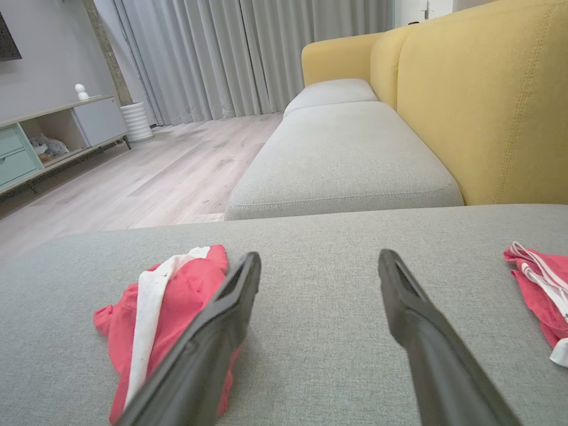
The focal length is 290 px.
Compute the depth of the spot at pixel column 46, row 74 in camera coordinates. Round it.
2.6 m
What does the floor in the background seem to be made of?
The floor seems to be made of wood or wood-look planks.
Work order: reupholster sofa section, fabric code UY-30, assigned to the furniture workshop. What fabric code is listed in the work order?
The fabric code listed is UY-30.
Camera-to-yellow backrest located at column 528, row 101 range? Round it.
0.5 m
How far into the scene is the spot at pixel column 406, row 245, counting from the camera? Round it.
0.4 m
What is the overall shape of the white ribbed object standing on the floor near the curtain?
It is roughly cylindrical.
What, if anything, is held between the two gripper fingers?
Nothing is held between the gripper fingers.
